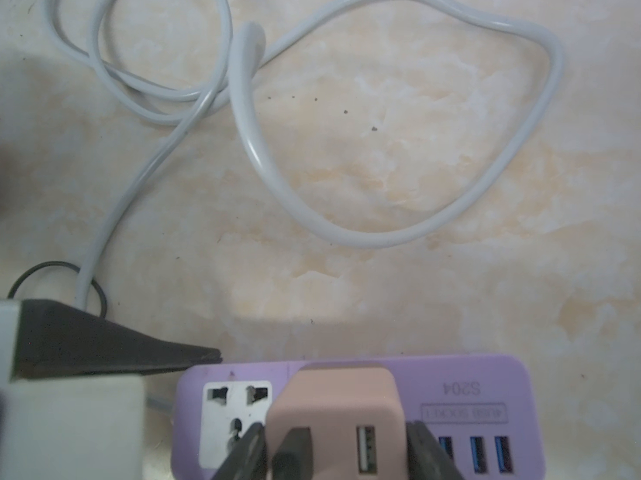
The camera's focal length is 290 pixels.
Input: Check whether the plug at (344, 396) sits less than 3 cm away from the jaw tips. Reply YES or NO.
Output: YES
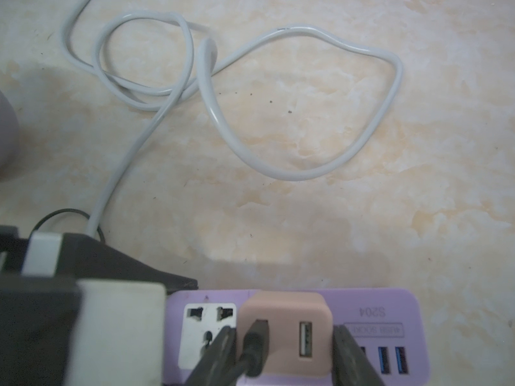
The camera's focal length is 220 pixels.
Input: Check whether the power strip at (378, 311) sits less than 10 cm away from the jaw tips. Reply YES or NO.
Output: YES
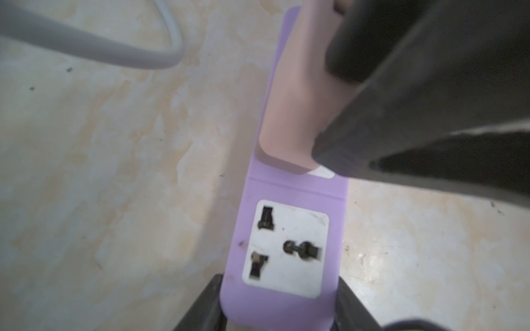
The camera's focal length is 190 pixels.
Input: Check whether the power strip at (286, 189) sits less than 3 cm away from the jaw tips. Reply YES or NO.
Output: NO
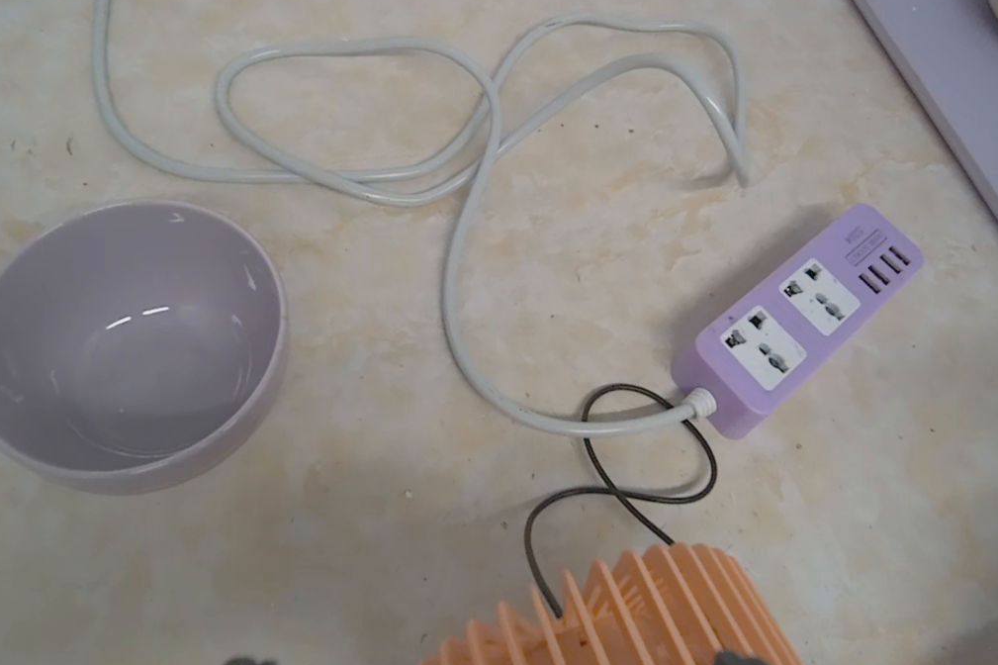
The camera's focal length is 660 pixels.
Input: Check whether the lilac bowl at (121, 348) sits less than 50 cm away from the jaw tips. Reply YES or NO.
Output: YES
